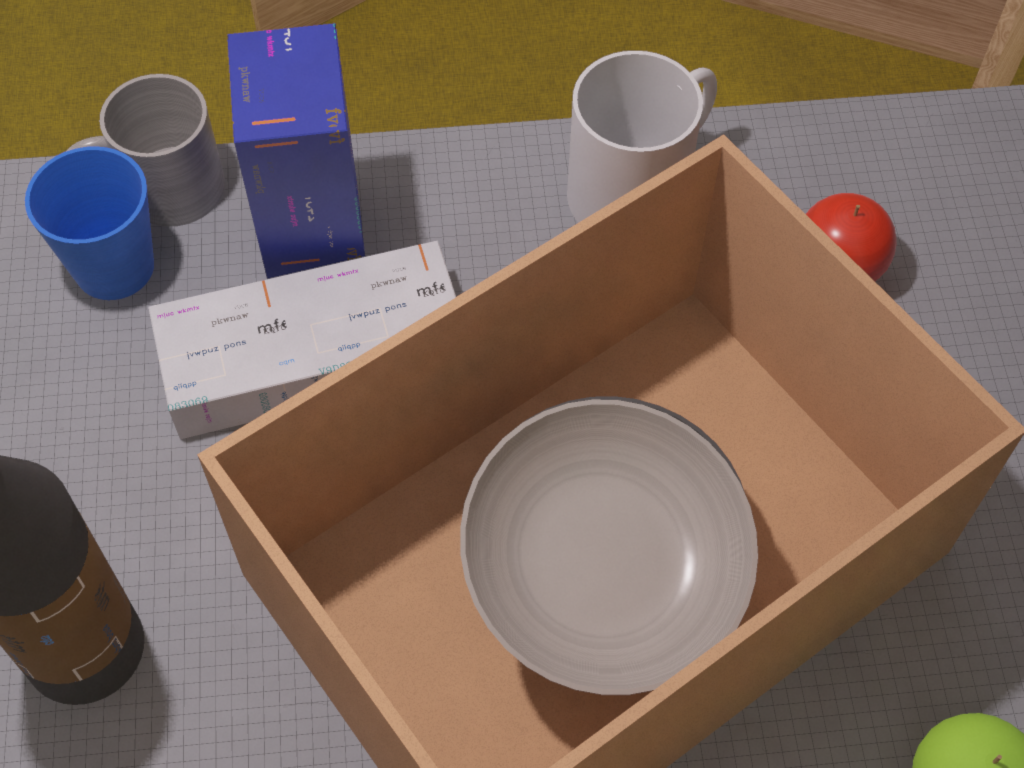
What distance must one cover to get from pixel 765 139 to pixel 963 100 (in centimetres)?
16.3

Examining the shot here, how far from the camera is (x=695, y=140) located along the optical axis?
1053 mm

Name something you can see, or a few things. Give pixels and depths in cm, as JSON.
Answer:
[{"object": "bowl", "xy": [608, 546], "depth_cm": 91.8}, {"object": "cup", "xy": [93, 209], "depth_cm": 108.6}]

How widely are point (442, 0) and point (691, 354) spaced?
115.0 cm

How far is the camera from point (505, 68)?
6.607 ft

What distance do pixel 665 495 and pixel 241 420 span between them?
11.79 inches

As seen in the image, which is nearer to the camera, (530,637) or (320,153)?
(530,637)

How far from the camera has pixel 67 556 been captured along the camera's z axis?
798 millimetres

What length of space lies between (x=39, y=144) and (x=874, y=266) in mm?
1259

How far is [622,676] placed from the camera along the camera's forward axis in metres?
0.875

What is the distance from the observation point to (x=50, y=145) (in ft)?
6.381

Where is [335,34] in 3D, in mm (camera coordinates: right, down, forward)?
(-115, -228, 990)

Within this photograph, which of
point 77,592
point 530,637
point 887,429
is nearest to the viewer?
point 77,592

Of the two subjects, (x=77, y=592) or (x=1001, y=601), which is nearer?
(x=77, y=592)

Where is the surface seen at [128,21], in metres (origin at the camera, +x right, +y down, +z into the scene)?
(-0.519, -0.490, 2.052)

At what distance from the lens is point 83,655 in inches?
34.64

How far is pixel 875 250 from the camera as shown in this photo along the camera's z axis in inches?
41.21

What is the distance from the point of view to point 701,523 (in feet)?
3.020
